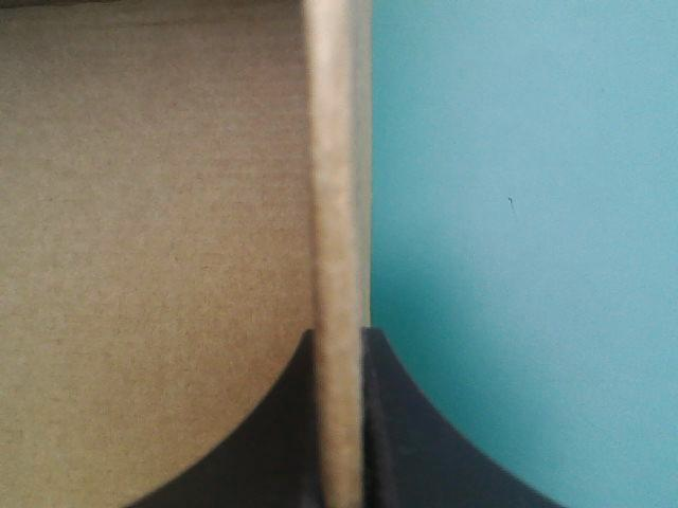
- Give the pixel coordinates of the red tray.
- I can't spot any red tray.
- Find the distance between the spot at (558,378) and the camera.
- ~28.8 centimeters.
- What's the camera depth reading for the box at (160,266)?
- ~15.8 centimeters.
